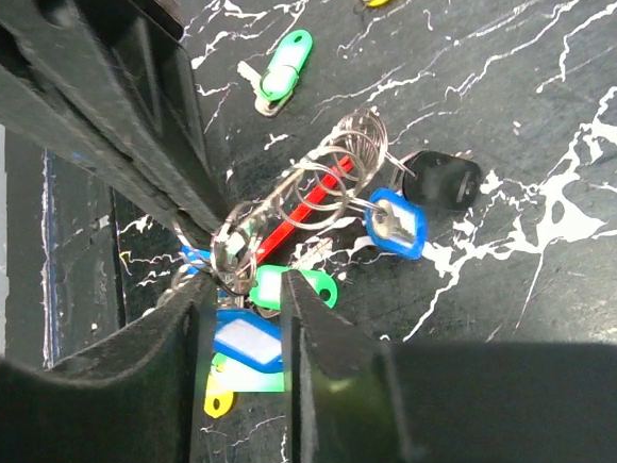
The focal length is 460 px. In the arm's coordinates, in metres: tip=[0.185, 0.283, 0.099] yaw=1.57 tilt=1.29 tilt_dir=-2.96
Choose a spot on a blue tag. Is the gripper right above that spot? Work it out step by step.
Blue tag: at (396, 227)
Where the gripper would land: (245, 278)
Offset right in the image ≈ 0.036 m
Offset up in the image ≈ 0.029 m
Image right, in the arm's axes = (cos(yaw), sin(yaw)) = (cos(1.57), sin(1.57)) = (0.001, 1.000)
Image up, in the arm's axes = (-sin(yaw), cos(yaw)) = (-1.000, 0.001)
Move = offset right * image right + offset up * image up = 0.036 * (0.001, 1.000) + 0.029 * (-1.000, 0.001) = (-0.029, 0.036) m
Goal = tip + move = (0.185, 0.283) + (-0.029, 0.036) = (0.156, 0.319) m
Distance to move = sqrt((-0.029)^2 + 0.036^2) = 0.046 m
Lined up (within 0.02 m)? 0.046 >= 0.02, so no
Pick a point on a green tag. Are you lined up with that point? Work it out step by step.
Green tag: at (296, 46)
Where the gripper would land: (245, 278)
Offset right in the image ≈ -0.015 m (as if seen from straight overhead; perspective puts the point's pixel right of the landing spot)
Offset up in the image ≈ 0.160 m
Image right, in the arm's axes = (cos(yaw), sin(yaw)) = (cos(1.57), sin(1.57)) = (0.001, 1.000)
Image up, in the arm's axes = (-sin(yaw), cos(yaw)) = (-1.000, 0.001)
Move = offset right * image right + offset up * image up = -0.015 * (0.001, 1.000) + 0.160 * (-1.000, 0.001) = (-0.160, -0.015) m
Goal = tip + move = (0.185, 0.283) + (-0.160, -0.015) = (0.025, 0.268) m
Distance to move = sqrt((-0.160)^2 + (-0.015)^2) = 0.161 m
Lined up (within 0.02 m)? 0.161 >= 0.02, so no
